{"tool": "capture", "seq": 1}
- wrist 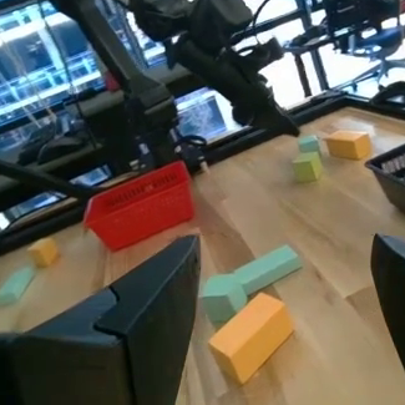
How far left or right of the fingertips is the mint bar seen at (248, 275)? 16 millimetres to the left
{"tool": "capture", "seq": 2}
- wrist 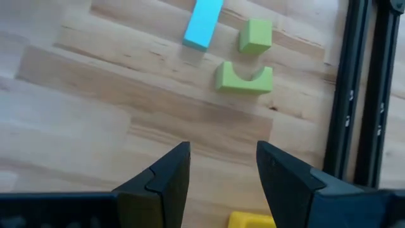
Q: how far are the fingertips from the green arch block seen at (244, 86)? roughly 137 millimetres
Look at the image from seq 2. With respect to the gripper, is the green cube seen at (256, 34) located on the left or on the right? right
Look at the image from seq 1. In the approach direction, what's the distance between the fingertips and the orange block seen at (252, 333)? roughly 144 millimetres
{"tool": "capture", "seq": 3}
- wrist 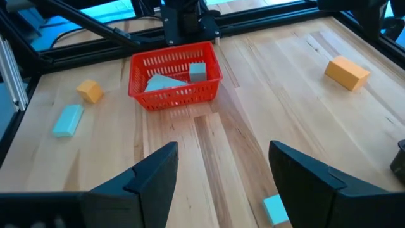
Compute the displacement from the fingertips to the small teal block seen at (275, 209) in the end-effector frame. 72 millimetres to the right, then 137 millimetres down, then 94 millimetres forward
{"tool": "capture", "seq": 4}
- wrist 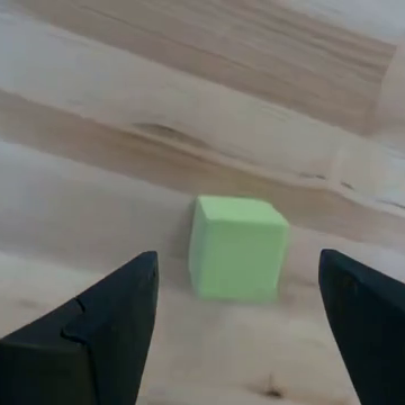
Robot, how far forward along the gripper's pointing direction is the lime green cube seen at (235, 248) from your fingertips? roughly 19 millimetres
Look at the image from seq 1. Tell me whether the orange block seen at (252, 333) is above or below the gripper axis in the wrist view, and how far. 154 millimetres down
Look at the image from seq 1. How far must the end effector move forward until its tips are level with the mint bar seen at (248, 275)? roughly 238 millimetres
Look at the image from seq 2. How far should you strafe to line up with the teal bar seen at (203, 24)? 14 millimetres to the left
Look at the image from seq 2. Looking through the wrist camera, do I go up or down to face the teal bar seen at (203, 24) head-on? up
